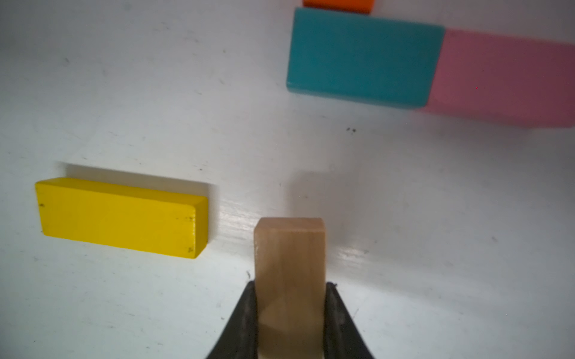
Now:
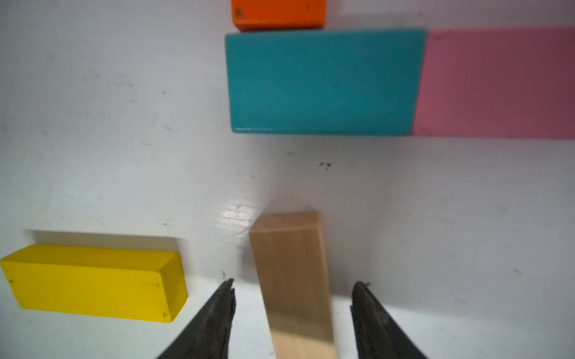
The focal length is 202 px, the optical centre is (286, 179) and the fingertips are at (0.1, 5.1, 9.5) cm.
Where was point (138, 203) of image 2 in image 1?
[179, 147]
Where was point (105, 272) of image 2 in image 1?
[141, 204]
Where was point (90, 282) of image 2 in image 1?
[122, 214]
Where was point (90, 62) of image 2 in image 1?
[163, 16]
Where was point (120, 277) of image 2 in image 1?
[155, 210]
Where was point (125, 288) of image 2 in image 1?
[157, 222]
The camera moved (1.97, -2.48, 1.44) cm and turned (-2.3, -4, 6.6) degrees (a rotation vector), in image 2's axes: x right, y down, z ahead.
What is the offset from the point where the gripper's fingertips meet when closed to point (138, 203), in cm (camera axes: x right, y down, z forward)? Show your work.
Same point in image 1: (179, 147)
Lens distortion: small
With the camera's turn undone = (179, 147) rotated by (2.3, 4, -6.6) degrees = (193, 151)
Shift in x = 193 - 138 = 55 px
Pixels from centre = 193 - 286 = -93 px
Depth = (focal length * move right - pixels from centre * move ahead) / shift = (202 * 1.97 - (-93) * 1.44) / 55 = (397.94 - (-133.92)) / 55 = 531.86 / 55 = 9.7 cm
Right of the camera = (x - centre x) * depth / focal length = (138 - 286) * 9.7 / 202 = -7.1 cm
Down from the camera = (y - centre y) * depth / focal length = (203 - 179) * 9.7 / 202 = 1.2 cm
Offset = (right, down, depth) - fingertips = (-7.1, 1.2, 9.7) - (0.1, 5.1, 9.5) = (-7.2, -3.9, 0.2) cm
Between the fingers? no
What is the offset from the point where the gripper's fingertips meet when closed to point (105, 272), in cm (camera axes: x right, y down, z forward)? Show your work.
Same point in image 1: (141, 204)
Lens distortion: small
With the camera's turn undone = (141, 204) rotated by (2.3, 4, -6.6) degrees = (165, 210)
Shift in y = 210 - 272 = -62 px
Pixels from centre = 210 - 179 = 31 px
Depth = (focal length * move down - pixels from centre * move ahead) / shift = (202 * (-2.48) - 31 * 1.44) / (-62) = (-500.96 - 44.64) / (-62) = -545.6 / (-62) = 8.8 cm
Right of the camera ≈ -7.9 cm
Down from the camera ≈ 3.8 cm
Offset = (right, down, depth) - fingertips = (-7.9, 3.8, 8.8) - (0.1, 5.1, 9.5) = (-8.0, -1.3, -0.7) cm
Between the fingers? no
